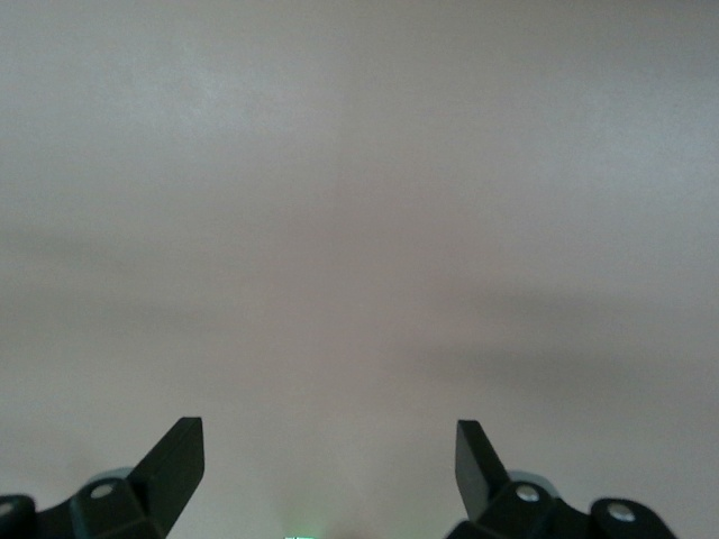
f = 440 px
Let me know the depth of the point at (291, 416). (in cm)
60.6 cm.
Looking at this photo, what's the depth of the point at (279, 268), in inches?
22.2 in.
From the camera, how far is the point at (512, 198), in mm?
532 mm.
